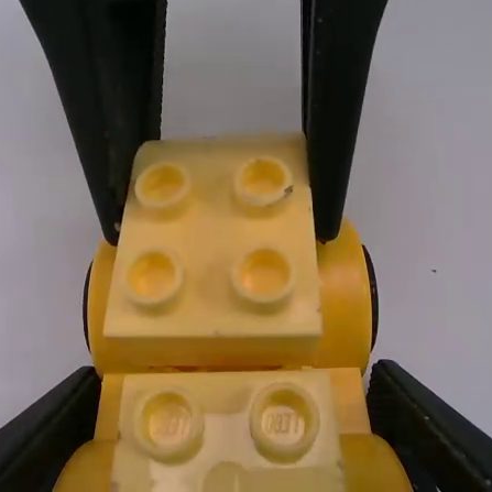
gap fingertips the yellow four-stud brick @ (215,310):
4 cm
